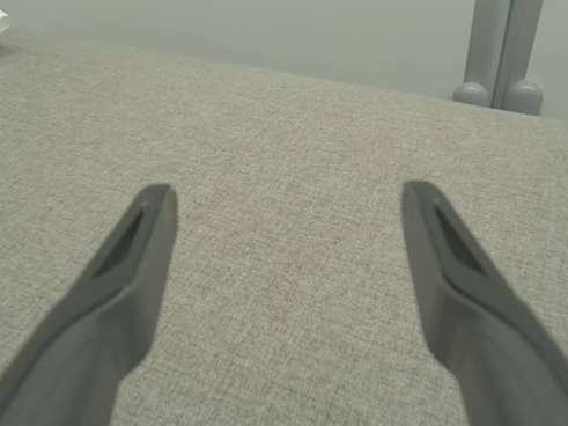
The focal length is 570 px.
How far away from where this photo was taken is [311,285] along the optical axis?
0.22 meters

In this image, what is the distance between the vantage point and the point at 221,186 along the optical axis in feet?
0.87

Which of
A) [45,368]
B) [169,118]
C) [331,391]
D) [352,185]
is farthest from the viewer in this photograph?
[169,118]

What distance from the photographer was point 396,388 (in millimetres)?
182

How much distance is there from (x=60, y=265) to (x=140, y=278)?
15.8 cm

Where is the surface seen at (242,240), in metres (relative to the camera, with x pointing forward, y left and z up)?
(0.236, 0.016, -0.011)

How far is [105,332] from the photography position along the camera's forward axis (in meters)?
0.08

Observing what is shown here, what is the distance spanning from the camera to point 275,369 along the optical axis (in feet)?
0.62

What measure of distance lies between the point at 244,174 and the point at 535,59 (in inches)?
18.24

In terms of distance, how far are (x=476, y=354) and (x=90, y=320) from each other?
0.168 ft

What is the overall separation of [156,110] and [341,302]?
0.18 metres

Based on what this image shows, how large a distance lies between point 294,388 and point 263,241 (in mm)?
68

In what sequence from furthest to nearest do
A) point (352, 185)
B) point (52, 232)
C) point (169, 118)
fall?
point (169, 118) → point (352, 185) → point (52, 232)

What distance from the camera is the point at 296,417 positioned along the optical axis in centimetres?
17.6

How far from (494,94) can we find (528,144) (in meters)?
0.36

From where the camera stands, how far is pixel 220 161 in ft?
0.93

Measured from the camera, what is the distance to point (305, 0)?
64.8 centimetres

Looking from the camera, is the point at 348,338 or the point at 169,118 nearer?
the point at 348,338

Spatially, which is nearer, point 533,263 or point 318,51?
point 533,263

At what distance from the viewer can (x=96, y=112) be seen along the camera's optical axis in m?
0.33

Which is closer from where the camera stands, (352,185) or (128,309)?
(128,309)

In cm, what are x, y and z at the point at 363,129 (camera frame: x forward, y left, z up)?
(31.3, -4.5, 4.7)

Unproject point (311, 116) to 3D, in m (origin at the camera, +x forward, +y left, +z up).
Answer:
(0.329, -0.017, 0.056)
